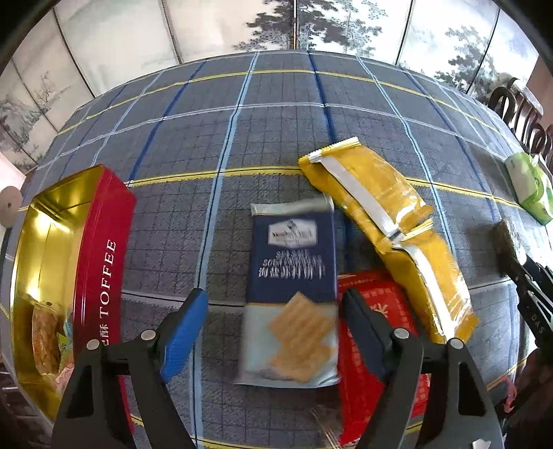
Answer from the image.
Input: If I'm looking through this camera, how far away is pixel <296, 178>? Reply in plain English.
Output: The range from the camera to pixel <296, 178> is 170mm.
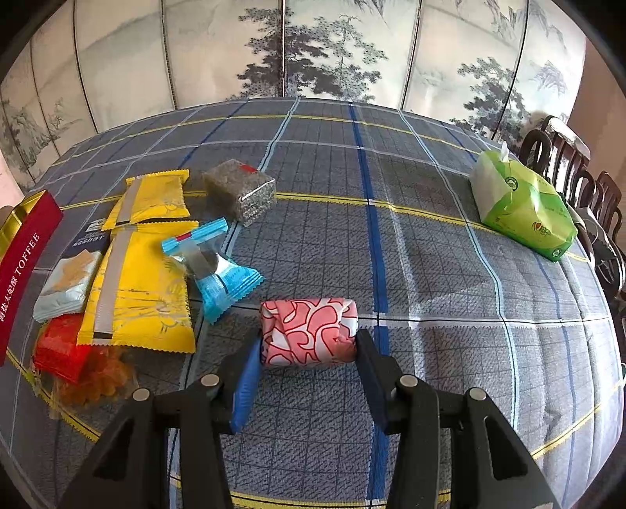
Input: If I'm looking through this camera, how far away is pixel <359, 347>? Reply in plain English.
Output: The range from the camera to pixel <359, 347> is 99mm.
